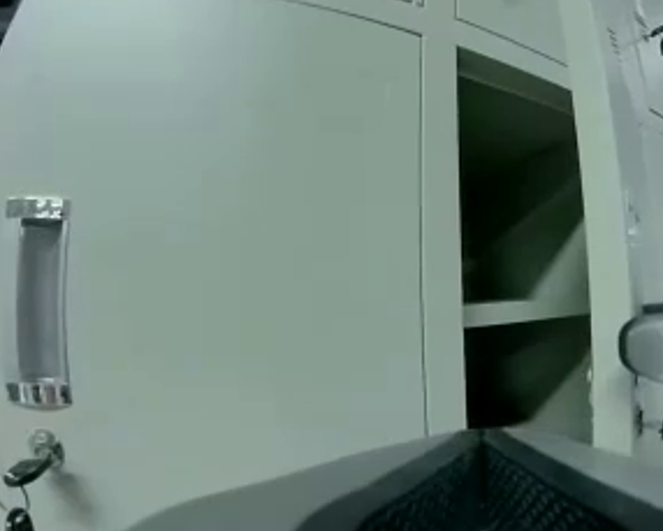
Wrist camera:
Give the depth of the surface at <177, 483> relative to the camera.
0.183 meters
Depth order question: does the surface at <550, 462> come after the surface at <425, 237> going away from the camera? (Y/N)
N
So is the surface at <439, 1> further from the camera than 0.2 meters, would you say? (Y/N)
Y
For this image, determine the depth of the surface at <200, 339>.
0.192 meters
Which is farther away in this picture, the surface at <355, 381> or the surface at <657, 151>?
The surface at <657, 151>
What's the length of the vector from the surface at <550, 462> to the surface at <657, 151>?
0.429 meters
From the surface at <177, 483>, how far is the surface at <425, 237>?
0.203 meters
